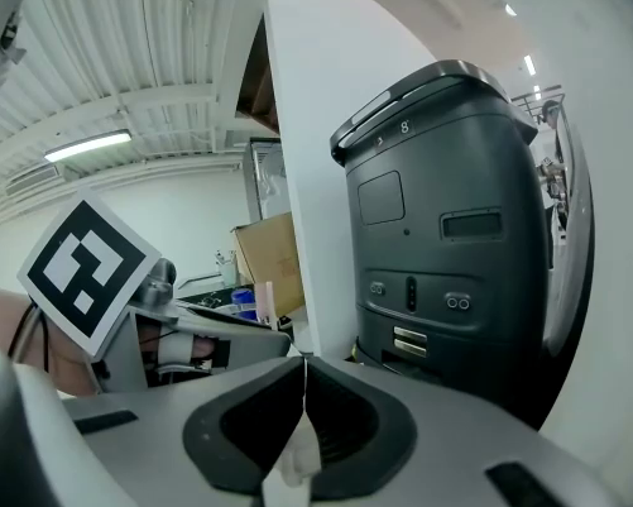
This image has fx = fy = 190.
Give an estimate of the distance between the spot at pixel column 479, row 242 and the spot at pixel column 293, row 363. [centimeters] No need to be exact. approx. 40 centimeters
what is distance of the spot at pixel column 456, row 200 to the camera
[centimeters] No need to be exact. approx. 33 centimeters
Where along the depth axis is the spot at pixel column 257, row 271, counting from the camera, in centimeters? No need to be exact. approx. 82 centimeters
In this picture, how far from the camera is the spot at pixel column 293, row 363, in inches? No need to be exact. approx. 3 inches
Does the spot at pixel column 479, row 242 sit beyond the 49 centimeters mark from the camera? no
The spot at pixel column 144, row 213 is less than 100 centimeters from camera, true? no
